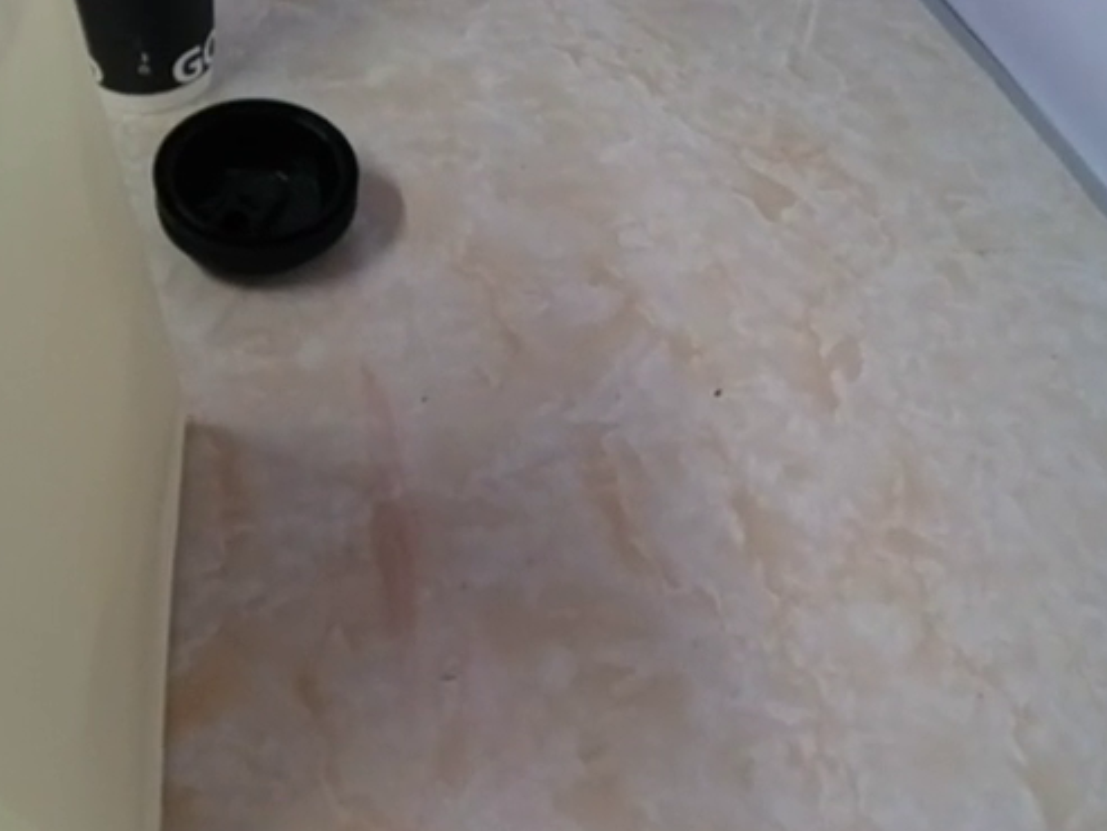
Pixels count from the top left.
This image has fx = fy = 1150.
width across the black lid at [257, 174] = 3.5 in
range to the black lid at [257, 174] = 19.8 in
